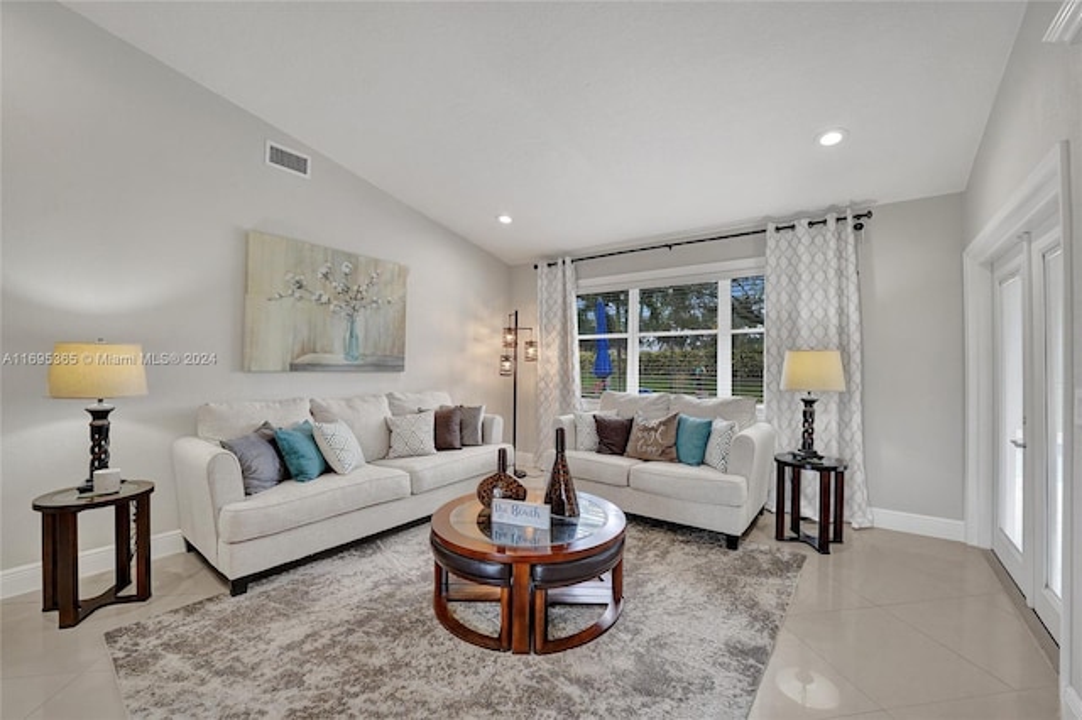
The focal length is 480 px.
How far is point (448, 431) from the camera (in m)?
4.176
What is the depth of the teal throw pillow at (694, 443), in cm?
362.3
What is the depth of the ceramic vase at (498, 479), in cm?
254.1
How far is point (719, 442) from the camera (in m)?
3.531
